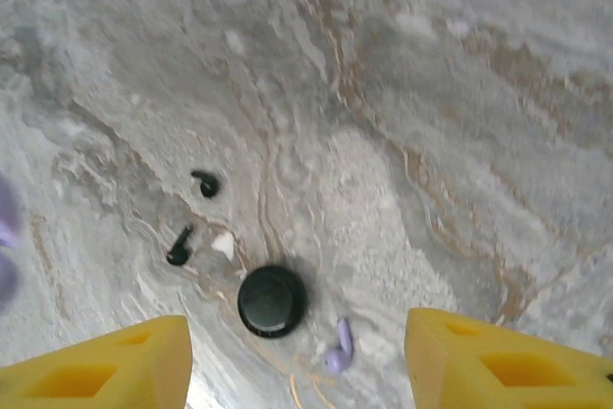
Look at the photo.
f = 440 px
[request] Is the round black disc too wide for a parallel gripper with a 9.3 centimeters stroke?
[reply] No.
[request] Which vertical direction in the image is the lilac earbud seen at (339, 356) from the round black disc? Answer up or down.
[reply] Down.
